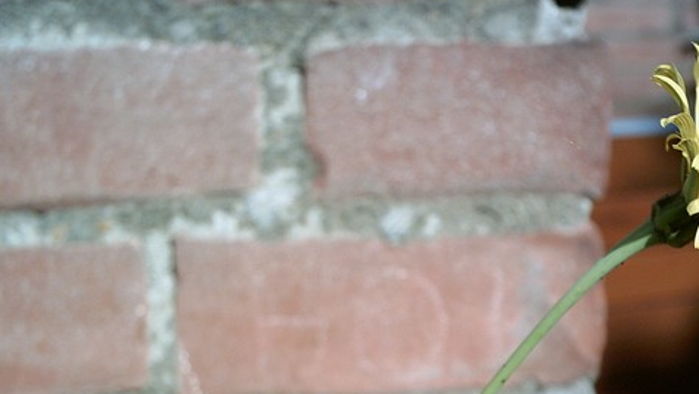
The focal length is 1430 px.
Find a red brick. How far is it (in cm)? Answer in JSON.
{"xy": [381, 312], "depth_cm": 69.6}
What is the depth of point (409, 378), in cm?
70.3
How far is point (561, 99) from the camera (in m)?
0.69
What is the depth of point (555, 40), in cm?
68.7
